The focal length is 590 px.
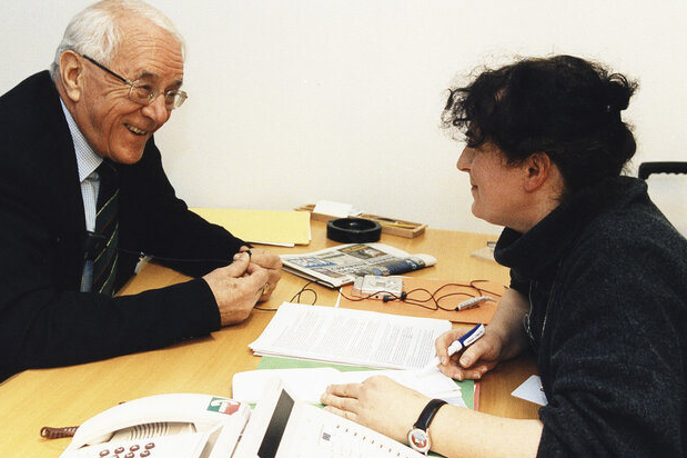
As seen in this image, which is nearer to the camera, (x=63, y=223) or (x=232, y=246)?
(x=63, y=223)

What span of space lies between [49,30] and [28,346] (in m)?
1.59

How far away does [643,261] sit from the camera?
827 mm

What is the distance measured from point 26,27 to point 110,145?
1162mm

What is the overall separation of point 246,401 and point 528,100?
677 millimetres

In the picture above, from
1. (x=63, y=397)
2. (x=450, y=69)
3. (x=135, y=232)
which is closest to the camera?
(x=63, y=397)

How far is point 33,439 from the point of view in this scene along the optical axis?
0.88m

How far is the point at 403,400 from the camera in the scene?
906mm

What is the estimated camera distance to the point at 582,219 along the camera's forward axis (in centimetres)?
96

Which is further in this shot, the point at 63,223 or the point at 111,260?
the point at 111,260

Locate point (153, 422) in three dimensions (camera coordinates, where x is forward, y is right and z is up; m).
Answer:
(0.85, -0.27, -0.28)

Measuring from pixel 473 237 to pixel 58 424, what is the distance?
4.90 feet

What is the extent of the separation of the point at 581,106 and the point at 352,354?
62 cm

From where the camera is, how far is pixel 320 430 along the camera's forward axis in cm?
80

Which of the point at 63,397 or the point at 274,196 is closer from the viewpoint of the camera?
the point at 63,397

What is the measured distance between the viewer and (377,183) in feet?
7.40

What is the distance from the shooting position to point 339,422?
2.73ft

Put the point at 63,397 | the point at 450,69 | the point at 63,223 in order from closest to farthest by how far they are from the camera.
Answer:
1. the point at 63,397
2. the point at 63,223
3. the point at 450,69

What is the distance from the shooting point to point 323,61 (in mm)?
2179

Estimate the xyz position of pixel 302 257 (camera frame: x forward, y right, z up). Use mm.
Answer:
(1729, -120, -83)

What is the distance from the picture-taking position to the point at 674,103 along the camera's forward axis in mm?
2010

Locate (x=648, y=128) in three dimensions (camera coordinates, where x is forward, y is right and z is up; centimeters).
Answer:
(205, 106, 35)

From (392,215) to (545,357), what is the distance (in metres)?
1.31
